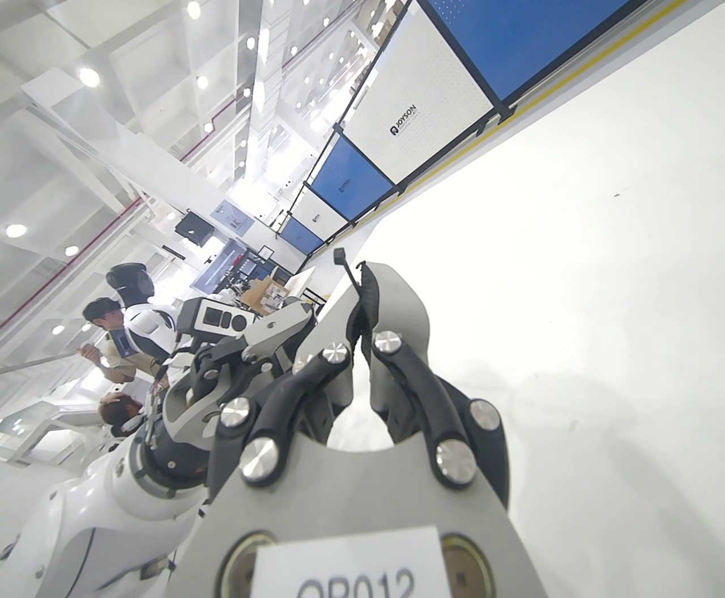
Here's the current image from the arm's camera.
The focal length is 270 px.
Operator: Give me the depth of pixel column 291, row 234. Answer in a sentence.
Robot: The photo places pixel column 291, row 234 at a depth of 4.97 m.
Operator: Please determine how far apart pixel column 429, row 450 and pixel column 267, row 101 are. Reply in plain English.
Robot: Straight-line distance, pixel column 429, row 450 to pixel column 267, row 101: 6.47 m.
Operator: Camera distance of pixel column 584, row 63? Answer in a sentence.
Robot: Pixel column 584, row 63 has a depth from the camera of 1.51 m.
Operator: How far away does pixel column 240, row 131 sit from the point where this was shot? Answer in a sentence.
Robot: Pixel column 240, row 131 has a depth from the camera of 5.24 m.
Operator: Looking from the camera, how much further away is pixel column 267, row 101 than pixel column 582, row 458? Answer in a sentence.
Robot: The extra depth of pixel column 267, row 101 over pixel column 582, row 458 is 4.88 m.
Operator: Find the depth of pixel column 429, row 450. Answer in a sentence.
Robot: From where the picture was taken, pixel column 429, row 450 is about 0.06 m away.
